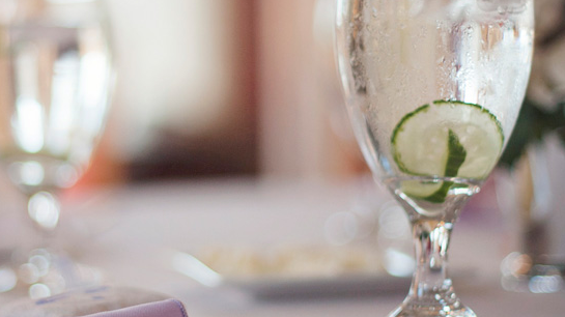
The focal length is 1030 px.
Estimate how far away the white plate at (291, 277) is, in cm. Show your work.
Edges: (176, 271), (414, 263)
True size ≈ 16.9 cm
Size in pixels = √((414 - 176)² + (271 - 263)²) = 238 px
Distance from the camera = focal length · true size / size in pixels = 1030 · 16.9 / 238 = 73.1 cm
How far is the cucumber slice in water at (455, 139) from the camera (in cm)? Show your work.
Edges: (390, 138), (506, 138)
True size ≈ 6.0 cm
Size in pixels = 506 - 390 = 116 px
Distance from the camera = focal length · true size / size in pixels = 1030 · 6.0 / 116 = 53.3 cm
